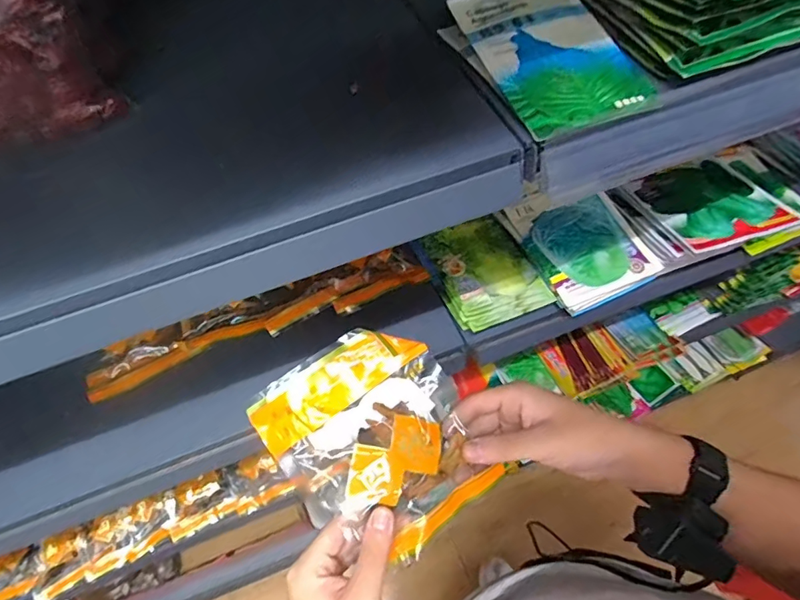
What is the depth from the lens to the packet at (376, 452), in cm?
34.4
